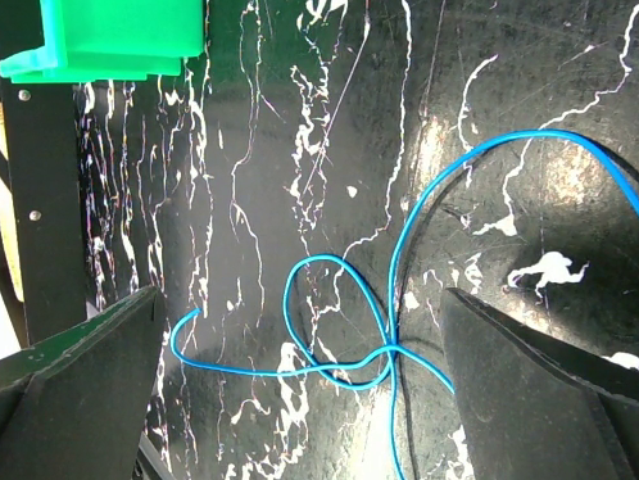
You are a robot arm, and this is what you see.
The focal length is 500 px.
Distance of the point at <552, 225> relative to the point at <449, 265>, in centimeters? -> Roughly 3.8 cm in a straight line.
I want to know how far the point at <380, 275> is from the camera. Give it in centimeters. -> Depth: 19.7 cm.
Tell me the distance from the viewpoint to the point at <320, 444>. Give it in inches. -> It's roughly 9.7 in from the lens.
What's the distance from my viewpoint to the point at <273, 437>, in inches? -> The depth is 11.0 in.
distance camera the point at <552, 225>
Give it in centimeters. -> Around 14.3 cm.
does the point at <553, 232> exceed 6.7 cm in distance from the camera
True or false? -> true
